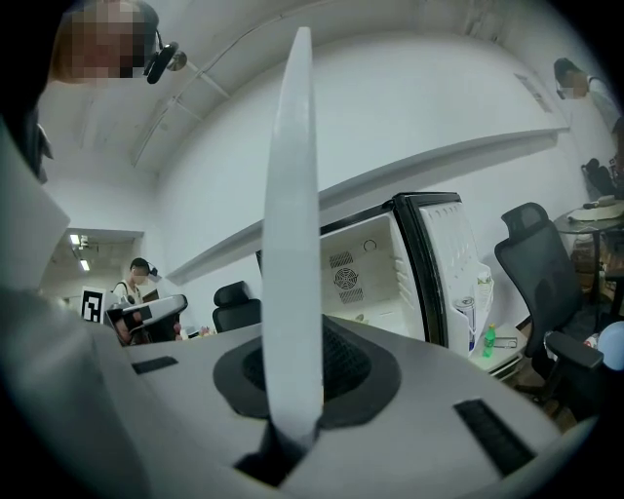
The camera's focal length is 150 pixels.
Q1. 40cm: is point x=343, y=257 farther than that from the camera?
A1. yes

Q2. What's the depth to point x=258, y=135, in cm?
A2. 88.2cm.

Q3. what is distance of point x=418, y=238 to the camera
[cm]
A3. Point x=418, y=238 sits about 24.6cm away.

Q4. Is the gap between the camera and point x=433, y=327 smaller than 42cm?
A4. yes

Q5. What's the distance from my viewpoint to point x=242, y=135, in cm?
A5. The camera is 93.4cm from point x=242, y=135.

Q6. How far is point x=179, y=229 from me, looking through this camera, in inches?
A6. Approximately 46.1in.

